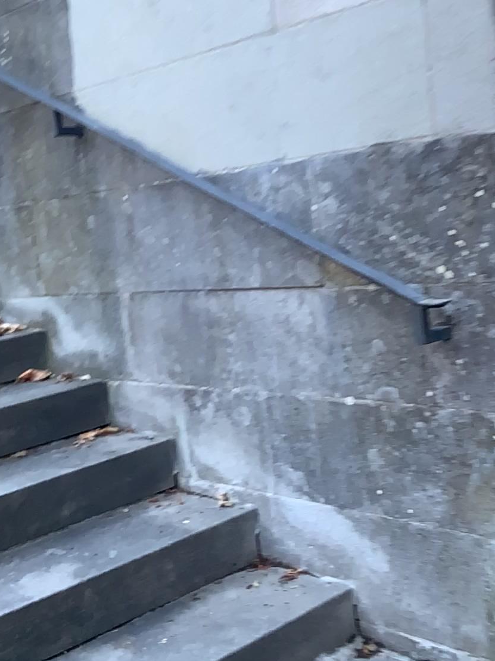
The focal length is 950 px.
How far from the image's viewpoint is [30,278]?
11.0 feet

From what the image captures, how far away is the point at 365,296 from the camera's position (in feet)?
7.29

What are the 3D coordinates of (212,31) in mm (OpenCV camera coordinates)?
(-90, -784, 2487)

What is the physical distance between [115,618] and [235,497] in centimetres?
51

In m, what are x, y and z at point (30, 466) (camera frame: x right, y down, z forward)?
(-0.59, 0.37, 2.65)

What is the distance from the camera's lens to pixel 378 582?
230cm

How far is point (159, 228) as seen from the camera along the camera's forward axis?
275cm

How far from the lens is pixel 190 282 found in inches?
105

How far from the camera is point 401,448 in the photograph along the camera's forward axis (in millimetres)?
2202

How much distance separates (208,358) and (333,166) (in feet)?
2.33

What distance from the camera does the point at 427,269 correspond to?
6.82 ft

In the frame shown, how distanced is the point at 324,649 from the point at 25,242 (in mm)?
1769

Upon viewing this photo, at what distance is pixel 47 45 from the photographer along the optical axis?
308 cm

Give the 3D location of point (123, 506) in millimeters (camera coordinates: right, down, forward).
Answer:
(-343, 487, 2684)

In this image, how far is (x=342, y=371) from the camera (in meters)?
2.30
